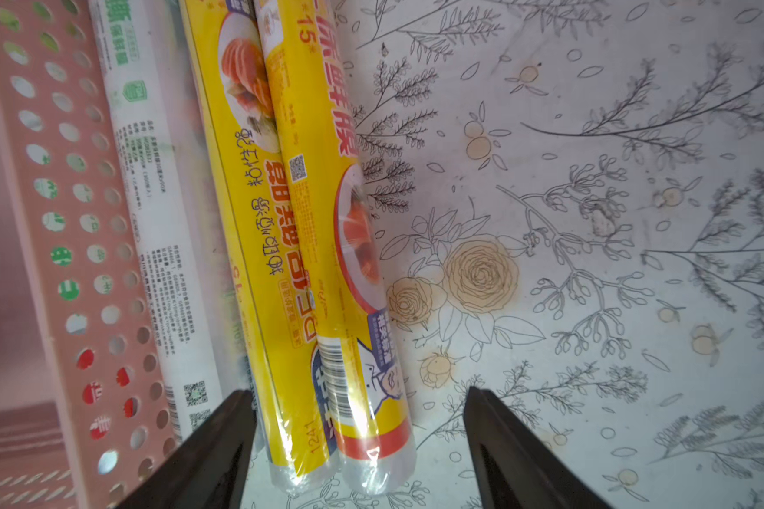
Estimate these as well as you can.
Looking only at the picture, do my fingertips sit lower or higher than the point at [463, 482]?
Higher.
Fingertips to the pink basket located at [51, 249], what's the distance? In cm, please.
14.4 cm.
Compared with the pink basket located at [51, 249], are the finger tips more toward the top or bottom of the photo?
Bottom.
